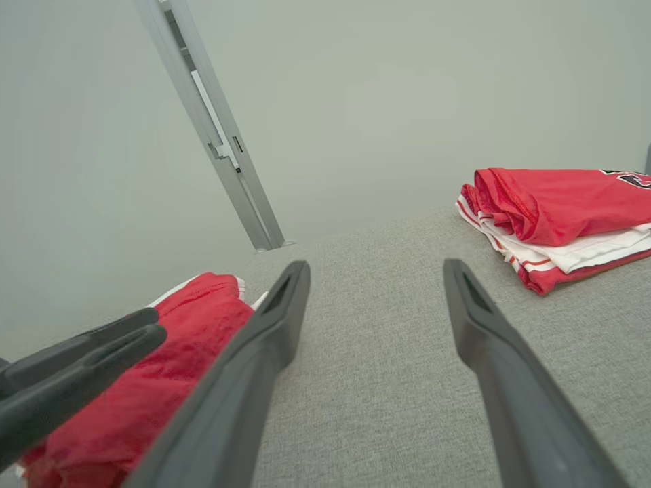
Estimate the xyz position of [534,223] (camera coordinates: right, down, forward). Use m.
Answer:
(0.191, -0.019, 0.287)

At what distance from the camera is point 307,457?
8.36 inches

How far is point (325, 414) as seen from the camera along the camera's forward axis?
0.759 ft

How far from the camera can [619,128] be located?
2.267 ft

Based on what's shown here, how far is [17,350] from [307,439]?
18.22 inches

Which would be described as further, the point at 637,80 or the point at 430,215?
the point at 637,80

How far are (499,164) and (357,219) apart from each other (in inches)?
14.11

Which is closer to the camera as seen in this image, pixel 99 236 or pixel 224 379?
pixel 224 379

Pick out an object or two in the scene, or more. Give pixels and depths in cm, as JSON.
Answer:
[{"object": "folded garment", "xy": [580, 209], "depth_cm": 29.6}]

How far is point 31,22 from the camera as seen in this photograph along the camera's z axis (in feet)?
2.10

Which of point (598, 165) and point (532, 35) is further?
point (598, 165)

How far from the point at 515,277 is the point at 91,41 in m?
0.82

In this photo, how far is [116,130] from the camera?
0.73 metres

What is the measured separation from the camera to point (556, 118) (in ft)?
2.26

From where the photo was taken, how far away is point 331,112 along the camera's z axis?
2.303ft

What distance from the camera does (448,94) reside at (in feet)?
2.22

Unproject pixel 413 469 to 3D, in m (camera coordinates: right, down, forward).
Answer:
(0.050, 0.129, 0.186)

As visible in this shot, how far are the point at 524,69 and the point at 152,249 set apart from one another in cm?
93.1
